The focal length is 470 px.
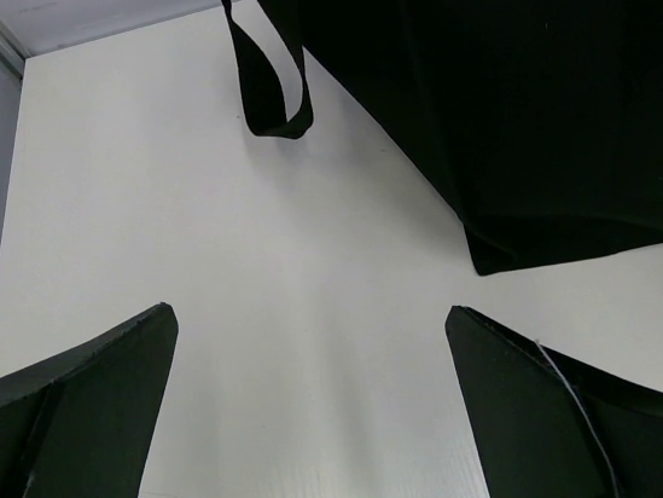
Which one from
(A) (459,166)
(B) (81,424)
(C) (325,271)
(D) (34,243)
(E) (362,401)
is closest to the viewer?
(B) (81,424)

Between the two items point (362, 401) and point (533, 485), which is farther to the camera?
point (362, 401)

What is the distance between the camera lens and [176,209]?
45.7cm

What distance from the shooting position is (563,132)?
0.26m

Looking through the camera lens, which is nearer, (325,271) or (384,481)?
(384,481)

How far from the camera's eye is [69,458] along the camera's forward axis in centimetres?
8.2

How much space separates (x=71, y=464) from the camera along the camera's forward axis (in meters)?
0.08

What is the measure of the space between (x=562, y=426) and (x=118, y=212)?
1.523 feet

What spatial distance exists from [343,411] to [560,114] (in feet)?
0.81

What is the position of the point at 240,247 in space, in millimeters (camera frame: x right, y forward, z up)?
(-83, 428, 2)

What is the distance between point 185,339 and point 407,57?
0.28 meters

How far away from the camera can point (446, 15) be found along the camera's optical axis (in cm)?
23.4

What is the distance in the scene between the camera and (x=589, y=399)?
3.07 inches

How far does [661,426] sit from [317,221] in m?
0.38

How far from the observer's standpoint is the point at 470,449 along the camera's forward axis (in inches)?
13.06

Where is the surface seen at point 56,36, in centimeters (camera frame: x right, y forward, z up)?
(-35.4, 59.6, 27.3)

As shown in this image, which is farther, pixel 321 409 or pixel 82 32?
pixel 82 32

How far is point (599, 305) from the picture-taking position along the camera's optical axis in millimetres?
363

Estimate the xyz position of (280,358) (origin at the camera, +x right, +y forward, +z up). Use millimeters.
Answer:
(-41, 379, -88)

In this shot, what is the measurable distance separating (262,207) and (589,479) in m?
0.39

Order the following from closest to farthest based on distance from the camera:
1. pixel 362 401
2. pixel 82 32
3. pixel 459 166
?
pixel 459 166
pixel 362 401
pixel 82 32

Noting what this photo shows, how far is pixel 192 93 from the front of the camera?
0.52 meters

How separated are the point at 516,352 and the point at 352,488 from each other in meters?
0.27
